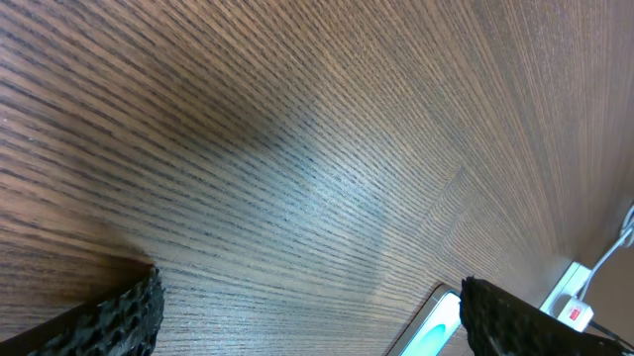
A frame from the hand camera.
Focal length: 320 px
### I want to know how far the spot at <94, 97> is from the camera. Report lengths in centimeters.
7.1 centimeters

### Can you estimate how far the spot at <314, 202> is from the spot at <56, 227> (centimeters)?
7.8 centimeters

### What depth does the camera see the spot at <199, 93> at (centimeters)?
8.3 centimeters

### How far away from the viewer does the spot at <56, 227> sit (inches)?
3.0 inches

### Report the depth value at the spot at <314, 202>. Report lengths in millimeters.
124 millimeters

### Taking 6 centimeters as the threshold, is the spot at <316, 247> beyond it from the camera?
yes

